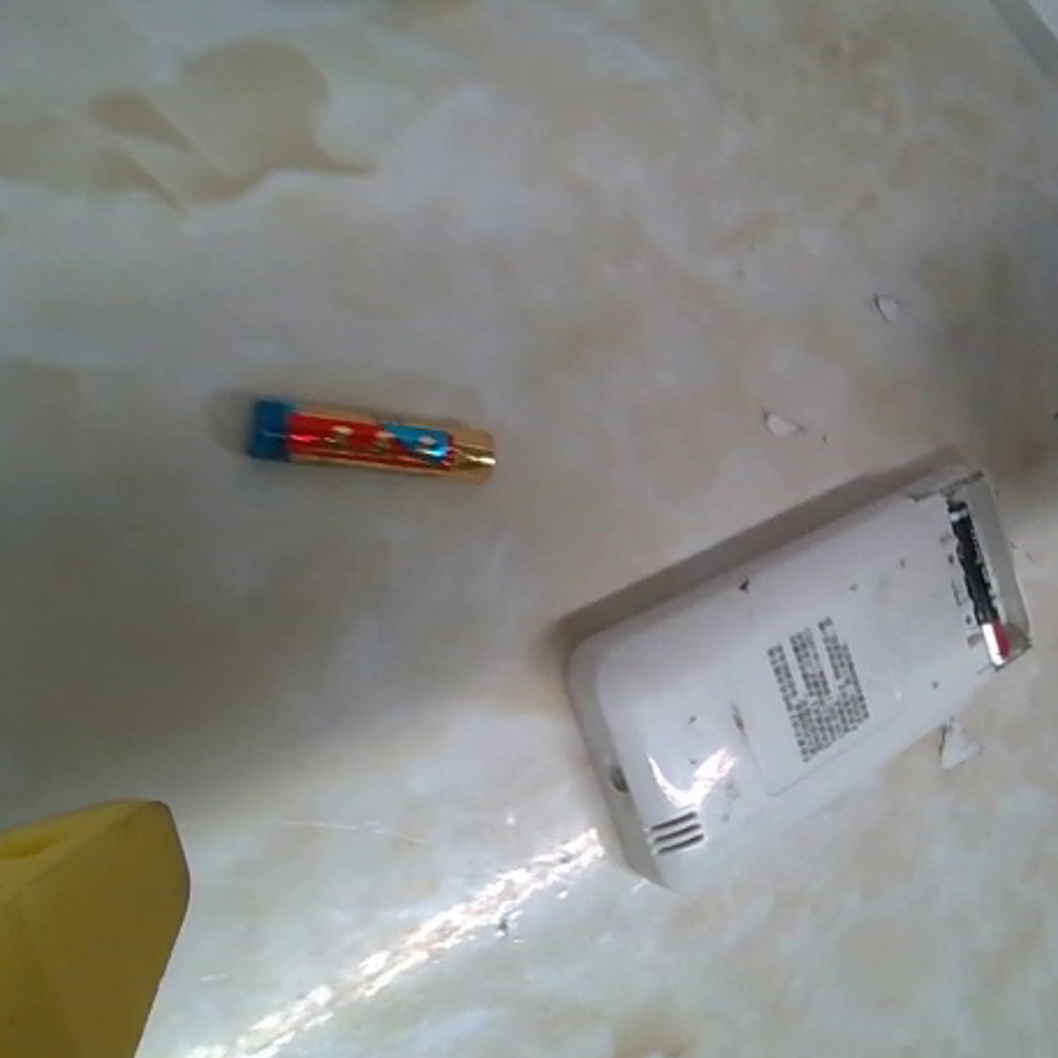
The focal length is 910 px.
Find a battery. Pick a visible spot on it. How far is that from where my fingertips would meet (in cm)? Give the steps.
Where the fingertips would meet: pixel (636, 854), depth ≈ 9.4 cm
Battery: pixel (290, 431), depth ≈ 15.0 cm
Forward = object depth − fingertip depth = 15.0 − 9.4 = 5.6 cm
Right of the fingertips ≈ -5.7 cm
Down from the fingertips ≈ -4.9 cm
Total distance = √(forward² + right² + down²) = √(5.6² + (-5.7)² + (-4.9)²) = 9.4 cm
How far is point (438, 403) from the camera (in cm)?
17.3
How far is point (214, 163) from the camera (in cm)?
15.6
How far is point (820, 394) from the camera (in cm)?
22.3
